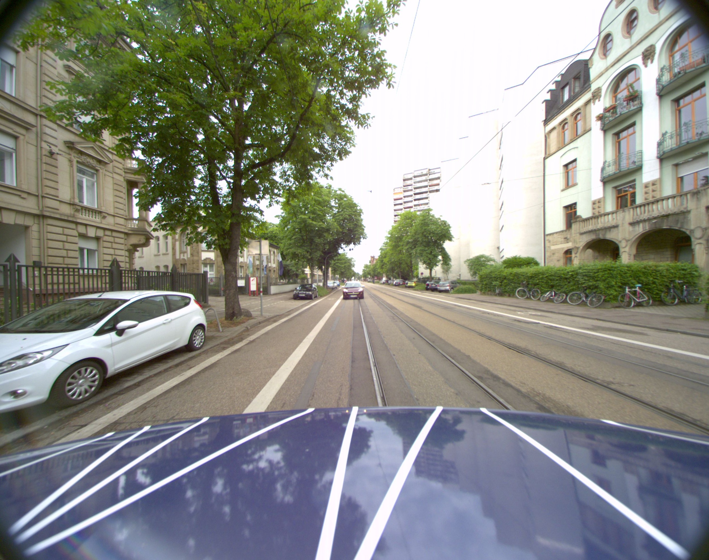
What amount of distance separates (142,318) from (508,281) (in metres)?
20.7

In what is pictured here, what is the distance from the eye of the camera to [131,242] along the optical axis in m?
16.0

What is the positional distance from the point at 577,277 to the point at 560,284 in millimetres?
1194

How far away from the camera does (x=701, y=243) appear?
36.2 feet

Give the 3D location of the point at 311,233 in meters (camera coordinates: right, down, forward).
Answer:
(-4.62, -5.17, 26.18)

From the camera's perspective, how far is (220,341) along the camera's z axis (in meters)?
7.25

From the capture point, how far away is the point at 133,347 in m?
4.22

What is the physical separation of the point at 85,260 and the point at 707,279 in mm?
26655

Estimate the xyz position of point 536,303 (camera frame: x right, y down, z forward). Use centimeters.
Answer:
(1021, 120, 1410)

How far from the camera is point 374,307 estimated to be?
14490 mm

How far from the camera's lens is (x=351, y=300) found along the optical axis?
63.7 ft

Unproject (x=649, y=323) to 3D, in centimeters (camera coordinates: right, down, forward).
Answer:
(956, 132, 811)

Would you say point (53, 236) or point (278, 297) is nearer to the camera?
point (53, 236)

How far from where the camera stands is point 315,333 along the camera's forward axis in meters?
7.91

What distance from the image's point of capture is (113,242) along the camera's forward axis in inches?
587

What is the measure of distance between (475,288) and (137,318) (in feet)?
91.4

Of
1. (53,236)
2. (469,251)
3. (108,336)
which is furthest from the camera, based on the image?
(469,251)

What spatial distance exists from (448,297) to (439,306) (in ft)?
27.1

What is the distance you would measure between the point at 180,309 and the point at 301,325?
175 inches

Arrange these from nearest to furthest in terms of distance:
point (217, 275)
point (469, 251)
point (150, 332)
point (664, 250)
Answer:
1. point (150, 332)
2. point (664, 250)
3. point (217, 275)
4. point (469, 251)

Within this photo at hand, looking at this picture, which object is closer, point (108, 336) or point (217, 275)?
point (108, 336)

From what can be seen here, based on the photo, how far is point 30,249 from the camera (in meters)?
11.2

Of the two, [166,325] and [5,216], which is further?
[5,216]
